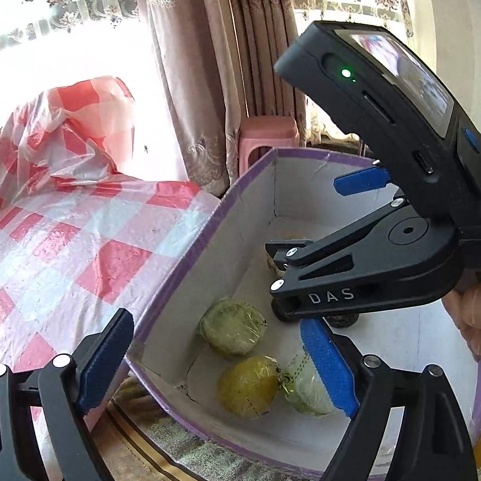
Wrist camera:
<question>How wide must the gripper open to fit around one of the wrapped green fruits?</question>
<answer>5.9 cm</answer>
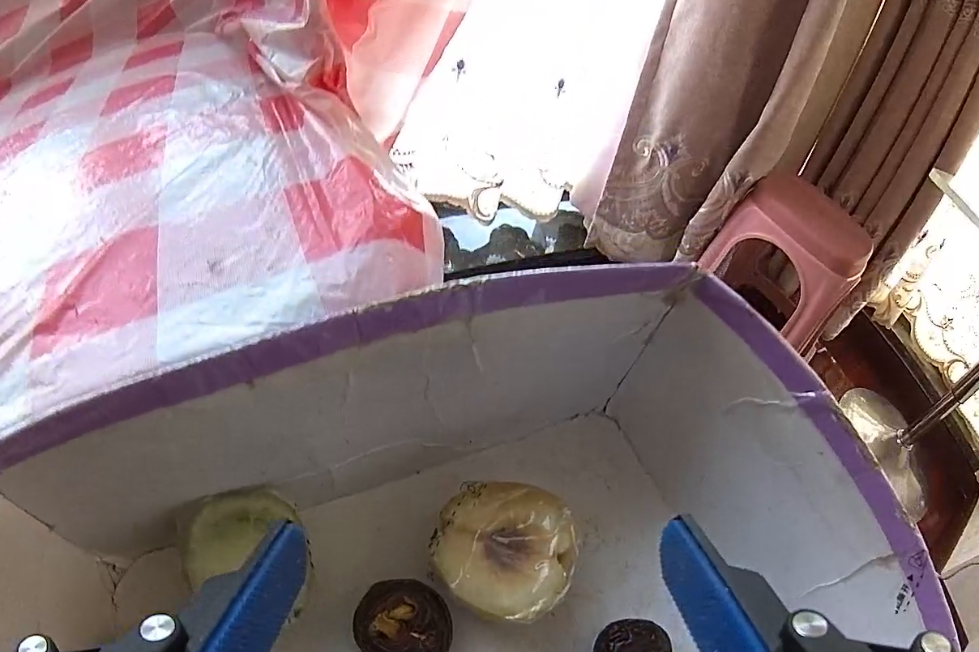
<question>How wide must the gripper open to fit around the pale wrapped fruit?</question>
<answer>6.1 cm</answer>
